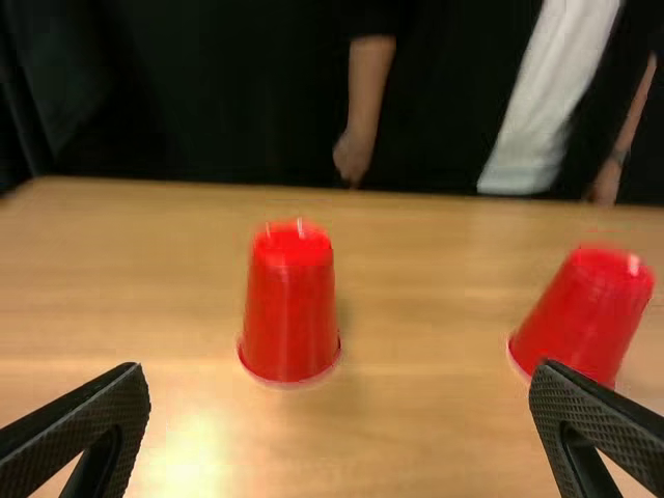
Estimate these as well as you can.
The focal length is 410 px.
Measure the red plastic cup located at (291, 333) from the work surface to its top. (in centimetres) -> ~11.2 centimeters
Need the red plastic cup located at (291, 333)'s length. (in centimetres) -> ~13.0 centimeters
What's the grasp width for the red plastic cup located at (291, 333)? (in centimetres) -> ~7.0 centimeters
